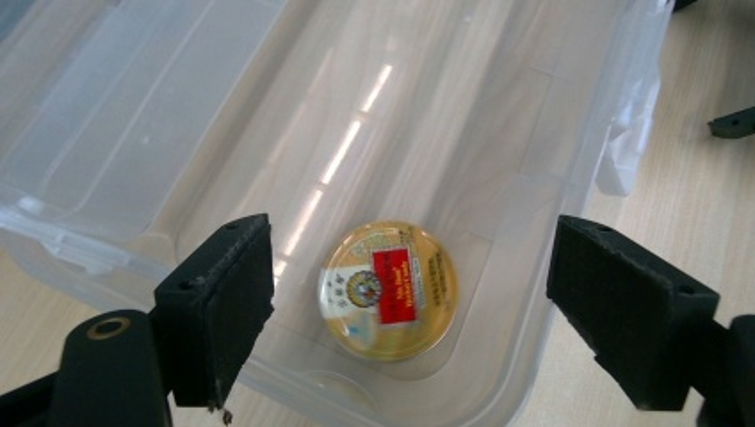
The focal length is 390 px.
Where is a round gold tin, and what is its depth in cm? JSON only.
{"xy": [389, 290], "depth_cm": 19.5}
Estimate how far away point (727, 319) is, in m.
0.209
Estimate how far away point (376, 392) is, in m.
0.207
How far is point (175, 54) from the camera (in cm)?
27.3
